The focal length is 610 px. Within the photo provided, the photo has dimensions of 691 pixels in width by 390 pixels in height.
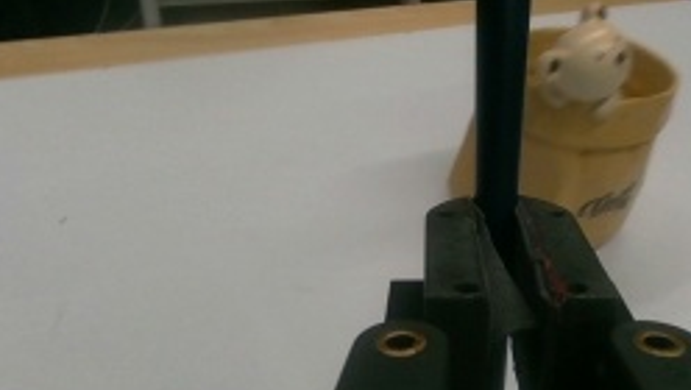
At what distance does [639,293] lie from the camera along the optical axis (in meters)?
0.234

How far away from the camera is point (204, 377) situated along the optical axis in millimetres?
201

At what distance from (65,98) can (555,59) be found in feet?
0.863

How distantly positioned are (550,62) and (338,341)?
119 mm

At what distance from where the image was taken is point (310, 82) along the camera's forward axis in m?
0.372

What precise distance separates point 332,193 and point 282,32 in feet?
0.760

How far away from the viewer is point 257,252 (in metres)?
0.250

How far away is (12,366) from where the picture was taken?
0.204m

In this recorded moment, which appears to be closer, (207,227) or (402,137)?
(207,227)

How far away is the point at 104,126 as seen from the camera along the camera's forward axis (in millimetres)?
322

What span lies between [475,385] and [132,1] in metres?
1.737

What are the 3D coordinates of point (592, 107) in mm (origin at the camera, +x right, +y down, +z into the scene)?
(85, -30, 199)

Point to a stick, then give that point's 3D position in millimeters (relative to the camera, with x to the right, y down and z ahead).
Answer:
(505, 54), at (22, -19, 81)

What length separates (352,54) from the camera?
406 millimetres

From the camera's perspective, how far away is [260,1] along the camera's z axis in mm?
1752

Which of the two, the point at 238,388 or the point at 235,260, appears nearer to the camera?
the point at 238,388

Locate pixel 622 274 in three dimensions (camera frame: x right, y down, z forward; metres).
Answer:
(0.119, 0.034, 0.244)

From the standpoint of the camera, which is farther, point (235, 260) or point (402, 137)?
point (402, 137)
